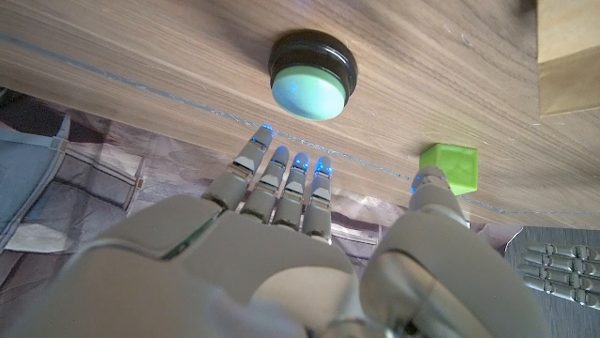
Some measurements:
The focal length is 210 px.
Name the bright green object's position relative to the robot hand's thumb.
Next to the thumb's tip

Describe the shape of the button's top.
The button's top is round and domed.

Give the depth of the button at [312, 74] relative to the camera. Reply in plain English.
It's 16.8cm away.

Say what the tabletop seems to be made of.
The tabletop seems to be made of wood or a wood-look laminate.

